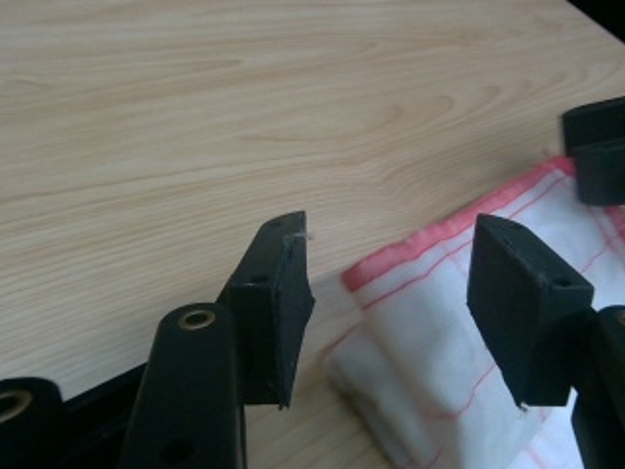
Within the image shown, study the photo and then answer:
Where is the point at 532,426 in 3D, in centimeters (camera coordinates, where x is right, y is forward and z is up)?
(7.4, 13.7, -6.5)

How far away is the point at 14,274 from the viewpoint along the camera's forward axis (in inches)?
5.84

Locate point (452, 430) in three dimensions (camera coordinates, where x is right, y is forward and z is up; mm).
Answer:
(43, 127, -61)

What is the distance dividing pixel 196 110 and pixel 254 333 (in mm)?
163

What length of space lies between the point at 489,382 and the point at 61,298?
140mm

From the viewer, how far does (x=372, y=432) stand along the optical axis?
137mm

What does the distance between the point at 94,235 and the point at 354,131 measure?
132 mm

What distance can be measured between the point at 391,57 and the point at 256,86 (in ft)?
0.337

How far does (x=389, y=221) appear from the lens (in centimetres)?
19.3

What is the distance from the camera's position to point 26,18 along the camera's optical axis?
22.6 cm

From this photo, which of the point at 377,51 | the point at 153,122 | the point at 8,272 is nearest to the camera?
the point at 8,272

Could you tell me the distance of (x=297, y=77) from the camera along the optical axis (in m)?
0.244

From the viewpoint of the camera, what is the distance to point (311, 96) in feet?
0.775

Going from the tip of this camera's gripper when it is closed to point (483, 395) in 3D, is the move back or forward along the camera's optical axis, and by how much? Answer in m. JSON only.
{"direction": "forward", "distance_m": 0.019}

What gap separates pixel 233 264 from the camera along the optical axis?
16.5 centimetres

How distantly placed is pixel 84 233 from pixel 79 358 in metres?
0.047

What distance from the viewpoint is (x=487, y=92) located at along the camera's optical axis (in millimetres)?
278

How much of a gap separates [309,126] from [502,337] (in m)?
0.162

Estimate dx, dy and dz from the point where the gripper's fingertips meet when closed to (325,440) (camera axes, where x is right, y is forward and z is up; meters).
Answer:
(-0.016, 0.022, -0.058)

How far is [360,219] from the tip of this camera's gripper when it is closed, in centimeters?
7.9

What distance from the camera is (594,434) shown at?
0.063m

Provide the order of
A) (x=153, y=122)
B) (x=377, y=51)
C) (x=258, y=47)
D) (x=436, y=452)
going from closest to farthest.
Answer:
1. (x=436, y=452)
2. (x=153, y=122)
3. (x=258, y=47)
4. (x=377, y=51)

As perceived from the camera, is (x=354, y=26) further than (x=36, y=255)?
Yes

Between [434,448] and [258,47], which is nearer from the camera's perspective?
[434,448]

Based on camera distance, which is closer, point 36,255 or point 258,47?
point 36,255

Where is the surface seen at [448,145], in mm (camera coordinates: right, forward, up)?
(77, 235, 51)

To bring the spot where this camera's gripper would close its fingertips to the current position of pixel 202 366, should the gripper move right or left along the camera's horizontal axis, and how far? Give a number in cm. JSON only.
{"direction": "left", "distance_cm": 3.6}
